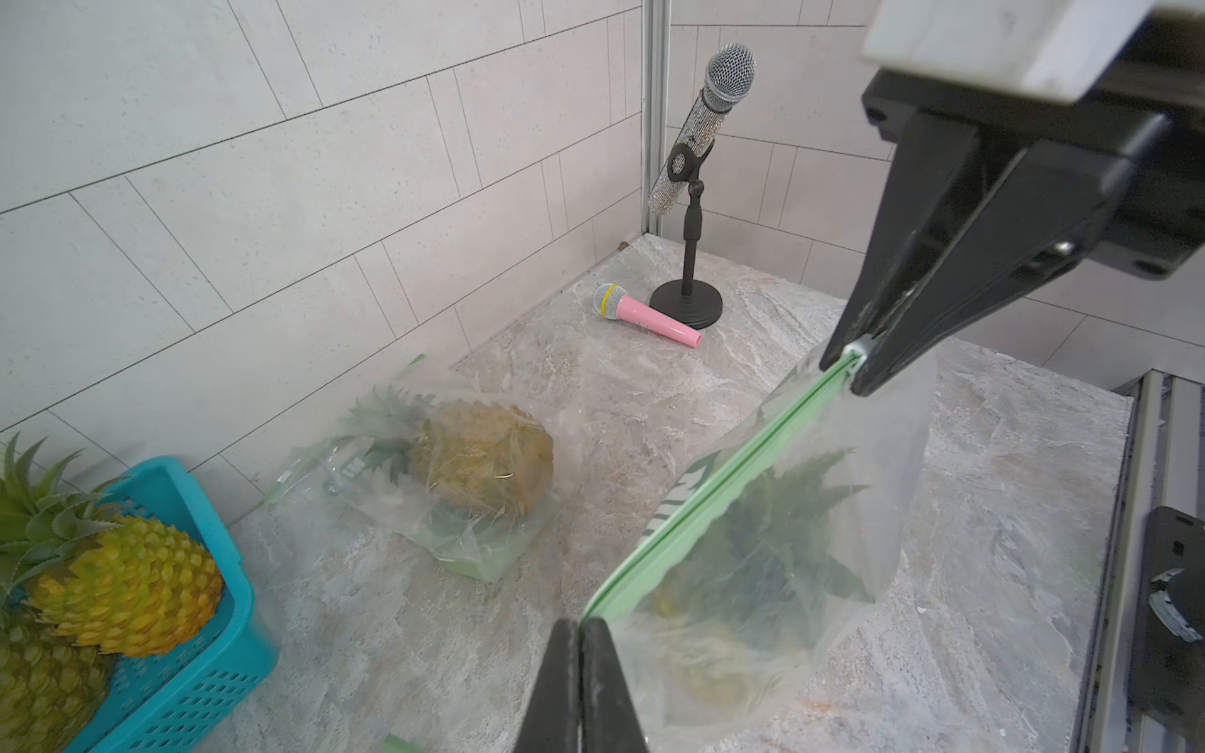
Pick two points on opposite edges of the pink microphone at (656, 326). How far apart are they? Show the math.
Real span: about 16.7 cm
Endpoints: (595, 292), (692, 347)
Apparent span = sqrt((692 - 595)^2 + (347 - 292)^2) = 112 px
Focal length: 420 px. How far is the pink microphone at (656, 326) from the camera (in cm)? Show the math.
Depth = focal length * real span / apparent span = 420 * 16.7 / 112 = 62.6 cm
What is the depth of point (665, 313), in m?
0.64
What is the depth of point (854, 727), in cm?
32.1
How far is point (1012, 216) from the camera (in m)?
0.12
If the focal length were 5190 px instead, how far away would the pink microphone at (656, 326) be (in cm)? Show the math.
Depth = focal length * real span / apparent span = 5190 * 16.7 / 112 = 773.9 cm
